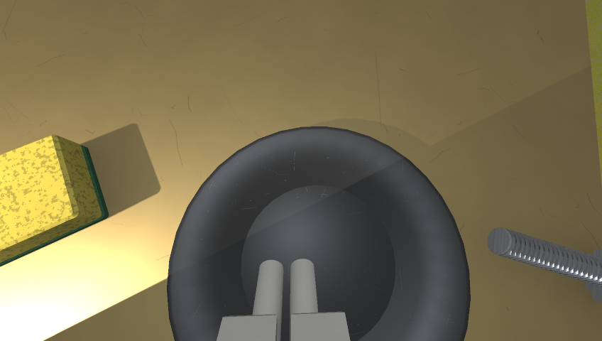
* **line length the bolt at pixel <549, 257> to the plate at pixel <329, 221>:** 14.8 cm
* **the plate at pixel <329, 221> z-depth:** 18.1 cm
* **depth to the point at <5, 120>:** 19.4 cm
* **farther from viewpoint the point at <401, 9> vs the sponge at pixel <46, 195>:** The point at <401, 9>
* **the bolt at pixel <549, 257> z distance from camera:** 15.4 cm
